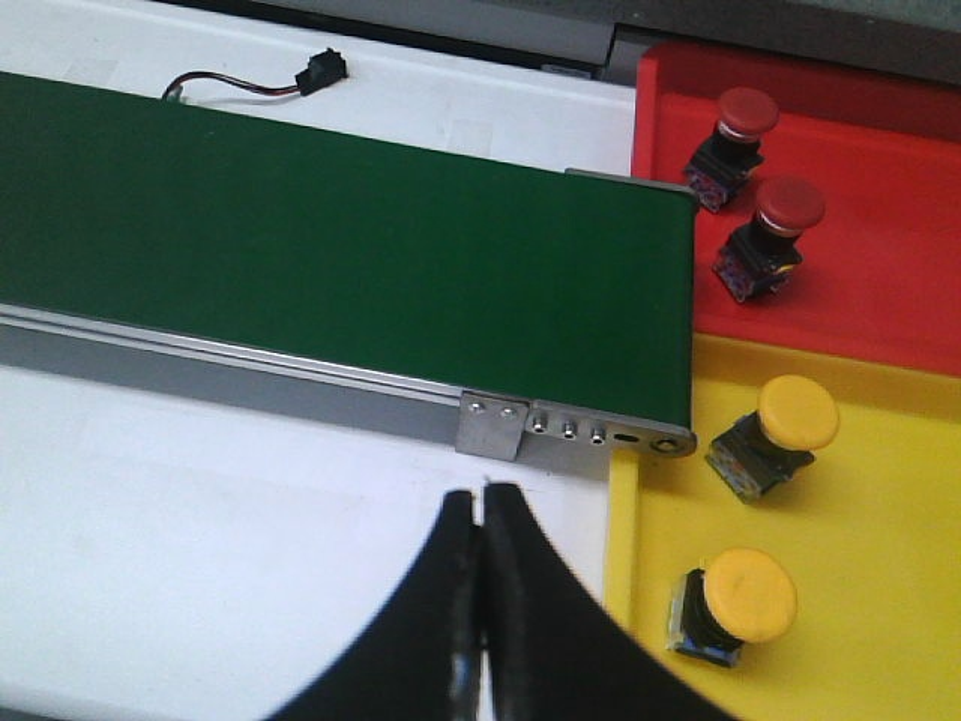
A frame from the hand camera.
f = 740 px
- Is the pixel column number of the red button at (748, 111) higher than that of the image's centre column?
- yes
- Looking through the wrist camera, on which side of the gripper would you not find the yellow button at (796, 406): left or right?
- left
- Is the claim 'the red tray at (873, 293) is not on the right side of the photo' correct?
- no
